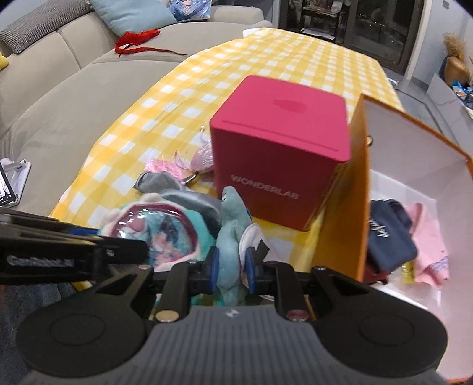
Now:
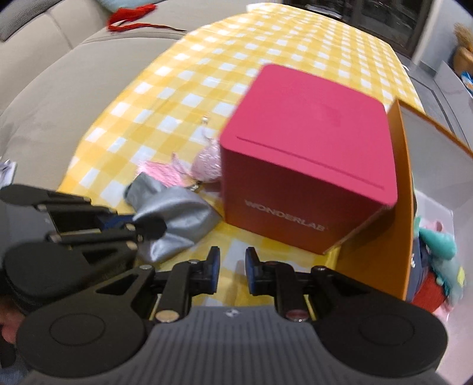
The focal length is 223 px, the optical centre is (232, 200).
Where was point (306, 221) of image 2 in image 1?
[282, 190]
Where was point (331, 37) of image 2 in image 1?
[319, 57]
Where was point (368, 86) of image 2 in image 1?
[349, 97]
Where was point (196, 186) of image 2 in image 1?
[194, 175]
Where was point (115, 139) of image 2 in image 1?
[125, 143]
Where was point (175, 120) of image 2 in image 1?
[177, 128]
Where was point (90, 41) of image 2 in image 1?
[99, 62]
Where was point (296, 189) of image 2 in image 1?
[268, 157]
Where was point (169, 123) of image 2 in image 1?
[172, 131]
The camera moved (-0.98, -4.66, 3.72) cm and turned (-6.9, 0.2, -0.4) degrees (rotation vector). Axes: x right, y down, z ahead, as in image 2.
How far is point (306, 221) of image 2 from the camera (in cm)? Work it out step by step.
In image 1: (282, 190)
Lens distortion: small
With the camera's turn undone = (282, 190) rotated by (6.9, -0.2, 0.4) degrees = (282, 163)
Shift in y = 163 − 221 = -58 px
Pixels from centre = 163 − 200 = -37 px
Depth = (focal length × move down − pixels from centre × move ahead) ÷ shift = (223 × (-4.66) − (-37) × 3.72) ÷ (-58) = (-1039.18 − (-137.64)) ÷ (-58) = -901.54 ÷ (-58) = 15.5 cm
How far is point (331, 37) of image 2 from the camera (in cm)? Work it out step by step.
In image 1: (319, 57)
Lens distortion: too large to triangulate
Depth ≈ 48.4 cm
